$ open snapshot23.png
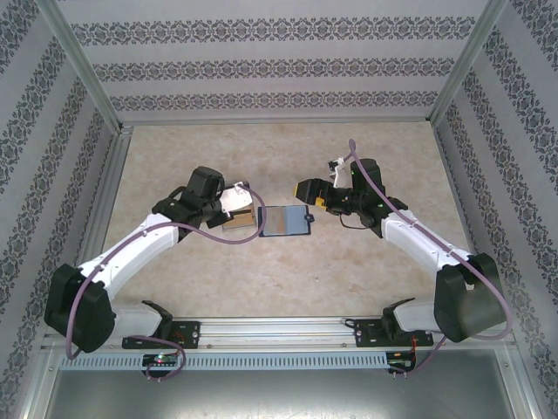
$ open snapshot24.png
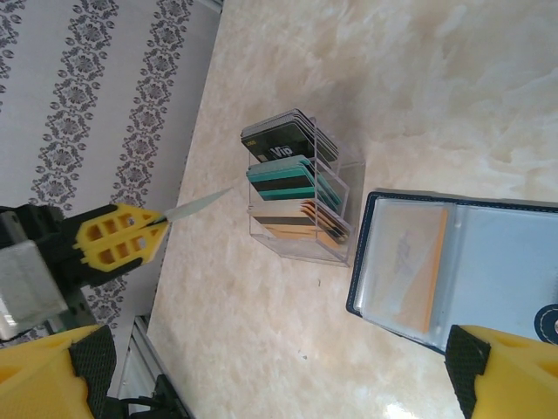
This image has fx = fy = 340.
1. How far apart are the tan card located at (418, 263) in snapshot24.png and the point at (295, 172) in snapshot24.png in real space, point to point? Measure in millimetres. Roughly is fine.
118 millimeters.
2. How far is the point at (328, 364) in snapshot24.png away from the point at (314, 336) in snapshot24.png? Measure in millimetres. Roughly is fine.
29 millimeters.
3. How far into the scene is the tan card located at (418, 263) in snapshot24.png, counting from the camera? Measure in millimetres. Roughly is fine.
242 millimeters.
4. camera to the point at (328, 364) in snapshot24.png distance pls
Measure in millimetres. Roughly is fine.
303 millimeters.
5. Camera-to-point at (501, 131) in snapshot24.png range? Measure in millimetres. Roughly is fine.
222 millimeters.
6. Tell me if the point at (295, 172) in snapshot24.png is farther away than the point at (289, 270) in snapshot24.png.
No.
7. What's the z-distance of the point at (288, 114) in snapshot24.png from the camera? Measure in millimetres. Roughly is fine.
278 millimeters.
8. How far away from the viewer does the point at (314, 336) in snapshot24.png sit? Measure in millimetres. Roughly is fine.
322 millimeters.
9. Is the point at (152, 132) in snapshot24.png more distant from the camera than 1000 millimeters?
No.
